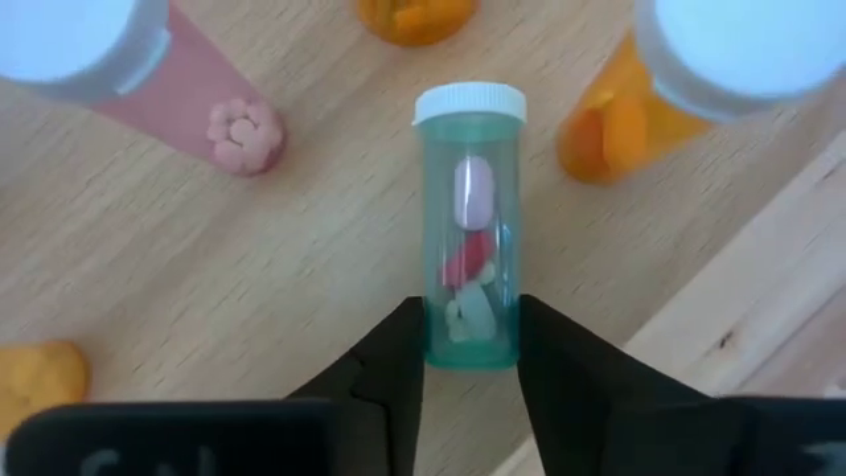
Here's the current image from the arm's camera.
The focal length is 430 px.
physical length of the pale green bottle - 65 millimetres
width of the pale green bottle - 23 millimetres
